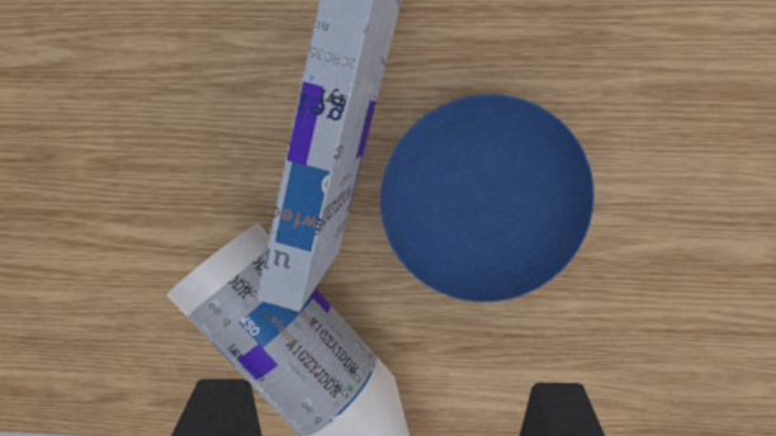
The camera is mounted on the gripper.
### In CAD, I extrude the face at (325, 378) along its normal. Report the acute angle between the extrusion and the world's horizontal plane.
58 degrees.

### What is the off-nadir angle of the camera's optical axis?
14 degrees.

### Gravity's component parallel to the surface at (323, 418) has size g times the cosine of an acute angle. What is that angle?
86 degrees.

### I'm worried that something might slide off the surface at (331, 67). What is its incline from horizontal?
0 degrees.

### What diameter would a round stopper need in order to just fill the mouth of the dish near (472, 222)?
4 inches.

